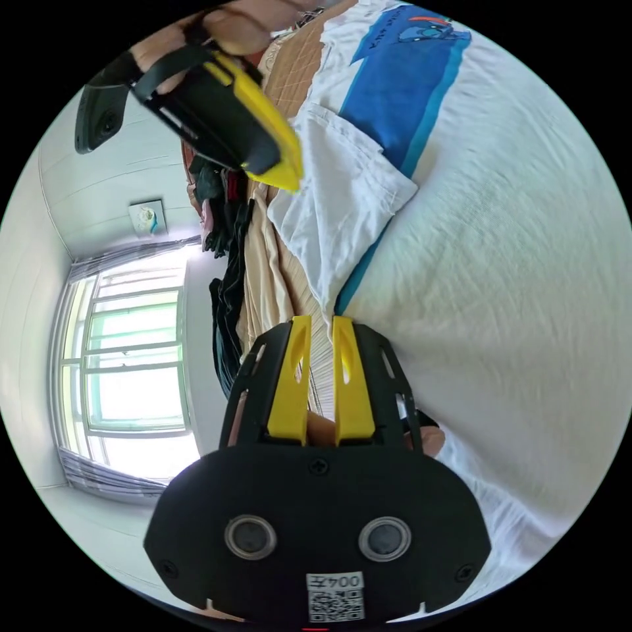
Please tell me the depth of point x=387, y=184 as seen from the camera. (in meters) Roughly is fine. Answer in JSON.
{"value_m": 0.11}
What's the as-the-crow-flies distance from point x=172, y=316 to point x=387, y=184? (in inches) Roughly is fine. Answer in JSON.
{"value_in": 99}
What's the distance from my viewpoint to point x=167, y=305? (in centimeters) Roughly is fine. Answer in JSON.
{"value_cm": 185}
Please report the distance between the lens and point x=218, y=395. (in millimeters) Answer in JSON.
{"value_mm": 1665}
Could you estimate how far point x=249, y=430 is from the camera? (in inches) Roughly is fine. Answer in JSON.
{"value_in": 2}
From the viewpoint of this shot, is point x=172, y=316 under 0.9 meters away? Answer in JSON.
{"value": false}
